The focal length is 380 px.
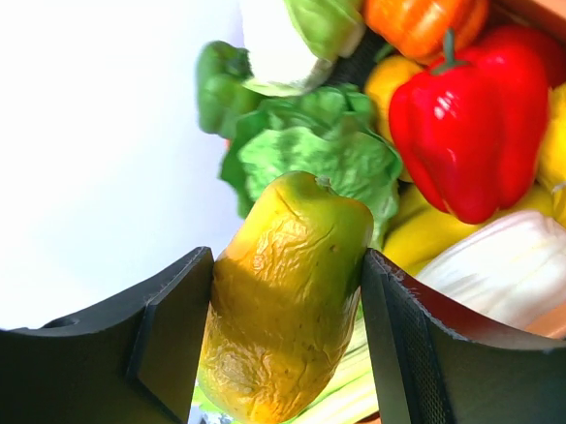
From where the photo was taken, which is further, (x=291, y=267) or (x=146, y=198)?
(x=146, y=198)

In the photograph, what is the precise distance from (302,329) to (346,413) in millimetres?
118

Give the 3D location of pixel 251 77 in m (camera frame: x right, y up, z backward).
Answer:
(-0.028, 0.122, -0.345)

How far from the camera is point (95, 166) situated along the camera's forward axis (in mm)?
494

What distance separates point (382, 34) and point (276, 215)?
173mm

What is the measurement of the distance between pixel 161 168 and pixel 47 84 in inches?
6.41

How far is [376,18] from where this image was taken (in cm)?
23.3

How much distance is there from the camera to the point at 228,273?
134 mm

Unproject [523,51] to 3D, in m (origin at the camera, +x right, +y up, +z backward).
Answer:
(0.109, 0.073, -0.168)

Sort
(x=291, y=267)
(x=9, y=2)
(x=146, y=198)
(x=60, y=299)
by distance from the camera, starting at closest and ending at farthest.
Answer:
(x=291, y=267), (x=9, y=2), (x=146, y=198), (x=60, y=299)

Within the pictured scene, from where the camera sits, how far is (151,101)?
471 millimetres

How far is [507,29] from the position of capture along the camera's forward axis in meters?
0.226

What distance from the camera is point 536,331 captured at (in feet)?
0.474

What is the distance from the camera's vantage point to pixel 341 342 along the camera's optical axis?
0.137 meters

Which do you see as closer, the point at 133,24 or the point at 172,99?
the point at 133,24

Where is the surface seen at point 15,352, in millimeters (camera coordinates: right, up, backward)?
(-33, -17, -46)

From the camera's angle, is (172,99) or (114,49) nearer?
(114,49)

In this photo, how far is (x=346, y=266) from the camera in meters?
0.131

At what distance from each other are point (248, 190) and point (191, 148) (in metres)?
0.275

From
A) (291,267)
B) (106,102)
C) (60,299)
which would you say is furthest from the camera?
(60,299)

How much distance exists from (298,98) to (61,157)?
1.091 ft

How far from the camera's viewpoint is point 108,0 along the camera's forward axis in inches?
15.61

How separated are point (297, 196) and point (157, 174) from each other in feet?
1.452
